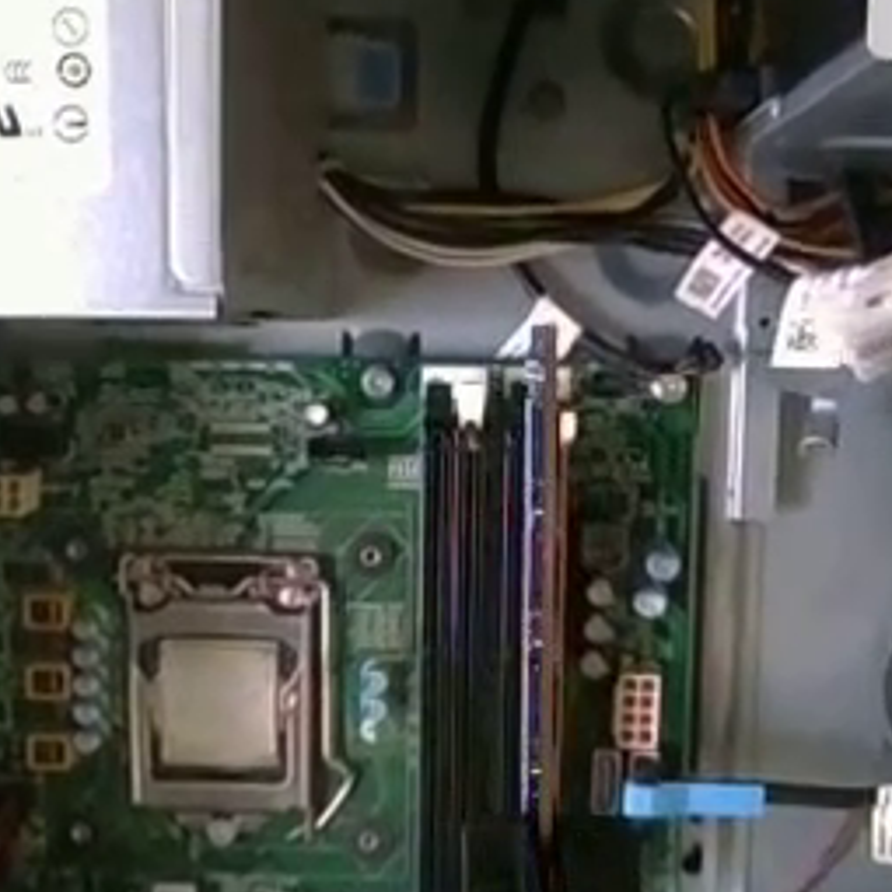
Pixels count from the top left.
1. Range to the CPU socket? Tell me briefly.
34.8cm, roughly.
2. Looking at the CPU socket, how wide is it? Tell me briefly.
About 4.9cm.
